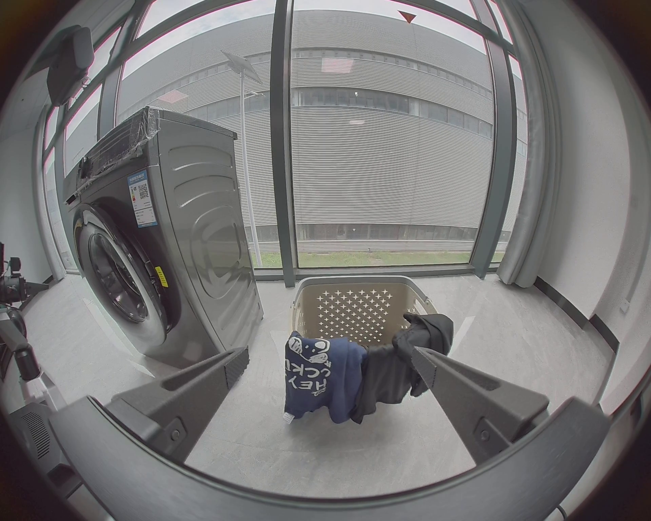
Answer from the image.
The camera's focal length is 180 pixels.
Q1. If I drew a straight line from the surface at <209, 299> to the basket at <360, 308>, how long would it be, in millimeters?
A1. 486 millimeters

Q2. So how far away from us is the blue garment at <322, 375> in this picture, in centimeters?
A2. 34.0 centimeters

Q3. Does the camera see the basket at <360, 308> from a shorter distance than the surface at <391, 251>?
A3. yes

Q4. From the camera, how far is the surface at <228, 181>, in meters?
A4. 0.517 meters

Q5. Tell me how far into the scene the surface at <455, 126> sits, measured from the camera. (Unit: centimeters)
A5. 80.4 centimeters

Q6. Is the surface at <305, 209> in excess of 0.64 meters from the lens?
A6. yes

